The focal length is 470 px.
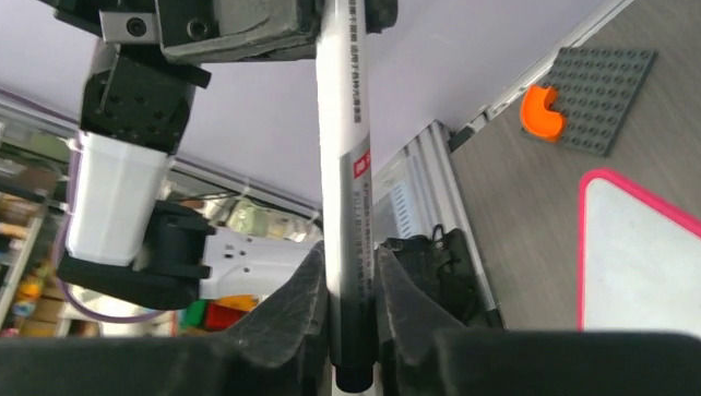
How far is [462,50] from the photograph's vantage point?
678 millimetres

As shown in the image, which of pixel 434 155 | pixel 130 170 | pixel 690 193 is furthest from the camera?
pixel 434 155

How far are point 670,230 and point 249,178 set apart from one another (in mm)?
699

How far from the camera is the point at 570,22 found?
0.652m

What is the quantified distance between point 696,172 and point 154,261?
0.516 meters

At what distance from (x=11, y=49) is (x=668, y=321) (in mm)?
733

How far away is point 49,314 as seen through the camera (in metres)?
3.194

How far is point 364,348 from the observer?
0.109m

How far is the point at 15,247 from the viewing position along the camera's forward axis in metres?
3.287

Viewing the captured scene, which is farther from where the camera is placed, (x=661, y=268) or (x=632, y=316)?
(x=632, y=316)

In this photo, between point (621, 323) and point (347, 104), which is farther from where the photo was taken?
point (621, 323)

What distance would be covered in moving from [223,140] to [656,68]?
60.5 cm

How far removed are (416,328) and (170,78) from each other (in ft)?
0.711

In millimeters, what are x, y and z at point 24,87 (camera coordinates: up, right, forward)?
(147, -434, 635)

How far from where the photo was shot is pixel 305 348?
7.1 centimetres

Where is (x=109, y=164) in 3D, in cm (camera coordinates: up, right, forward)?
(2.3, -16.1, 32.0)

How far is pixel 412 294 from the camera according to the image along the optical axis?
0.099 meters

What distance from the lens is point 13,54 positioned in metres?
0.595

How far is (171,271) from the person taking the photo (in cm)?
44.3

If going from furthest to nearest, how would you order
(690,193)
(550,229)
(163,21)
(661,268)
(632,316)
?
(550,229) → (690,193) → (632,316) → (661,268) → (163,21)

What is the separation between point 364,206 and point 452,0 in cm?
59.1

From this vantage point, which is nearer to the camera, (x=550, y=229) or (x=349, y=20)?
(x=349, y=20)

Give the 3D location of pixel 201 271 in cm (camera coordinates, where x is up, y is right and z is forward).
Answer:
(-7.0, -14.1, 45.4)
